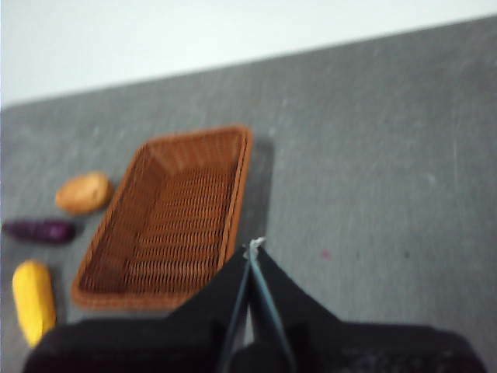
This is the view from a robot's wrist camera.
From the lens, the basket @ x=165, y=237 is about 49.4 centimetres away.
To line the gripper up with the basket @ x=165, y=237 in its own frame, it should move 12.6 centimetres to the left and 17.5 centimetres down.
